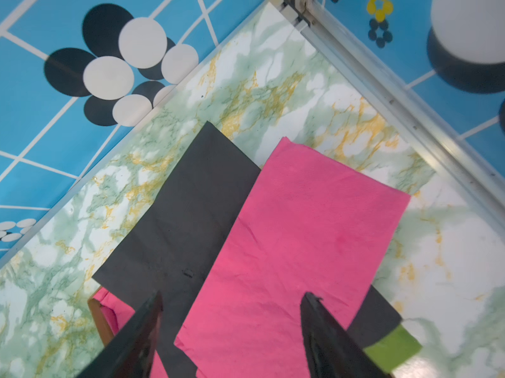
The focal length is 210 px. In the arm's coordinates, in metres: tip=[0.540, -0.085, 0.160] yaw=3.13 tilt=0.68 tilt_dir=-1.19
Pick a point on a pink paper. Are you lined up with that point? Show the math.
Pink paper: at (317, 222)
Spot straight below the gripper: (258, 264)
Error right in the image ≈ 0.046 m
Error up in the image ≈ 0.033 m
Image right, in the arm's axes = (cos(yaw), sin(yaw)) = (cos(3.13), sin(3.13)) = (-1.000, 0.012)
Image up, in the arm's axes = (-sin(yaw), cos(yaw)) = (-0.012, -1.000)
Move = error right · image right + error up · image up = 0.046 · (-1.000, 0.012) + 0.033 · (-0.012, -1.000) = (-0.046, -0.032) m
Goal = tip + move = (0.540, -0.085) + (-0.046, -0.032) = (0.494, -0.117) m
Length of the move = √((-0.046)² + (-0.032)²) = 0.056 m
Lined up (within 0.02 m)? 0.056 ≥ 0.02, so no
